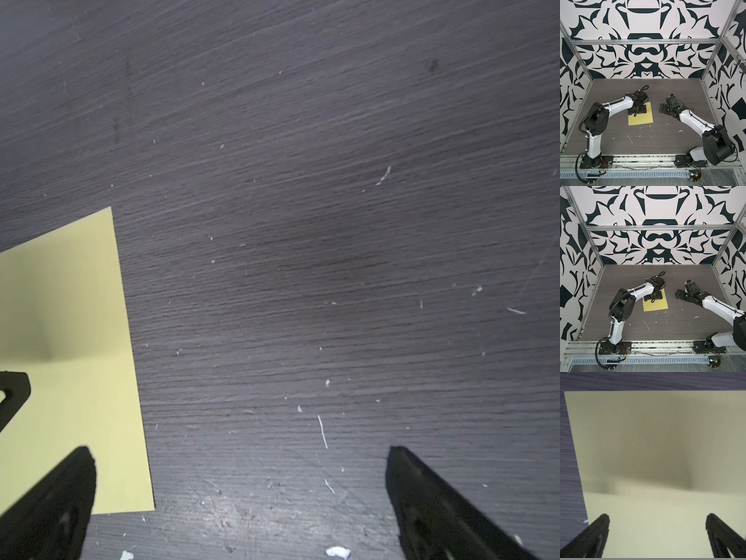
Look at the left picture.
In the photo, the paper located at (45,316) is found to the left of the gripper.
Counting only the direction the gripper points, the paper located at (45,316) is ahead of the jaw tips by 15 cm.
